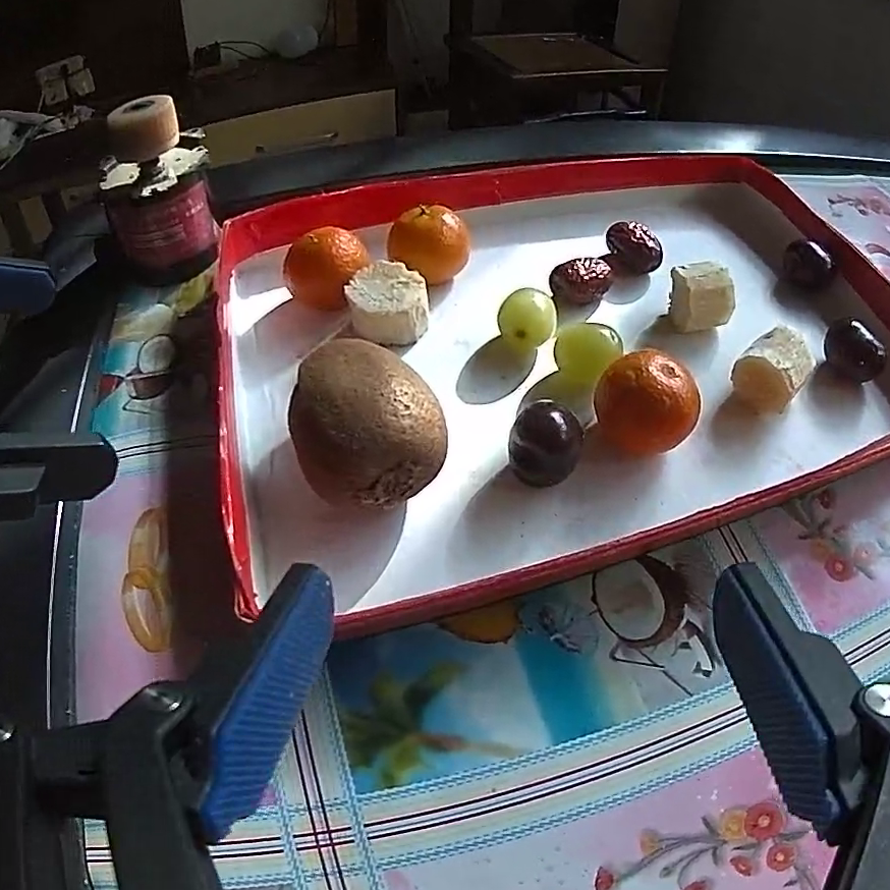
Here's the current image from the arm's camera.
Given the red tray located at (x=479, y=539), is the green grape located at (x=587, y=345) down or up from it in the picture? up
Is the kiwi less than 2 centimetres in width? no
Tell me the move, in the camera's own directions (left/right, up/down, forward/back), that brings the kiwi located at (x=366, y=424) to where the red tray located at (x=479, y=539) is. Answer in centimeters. right: 3.0 centimetres, down: 3.7 centimetres and forward: 2.3 centimetres
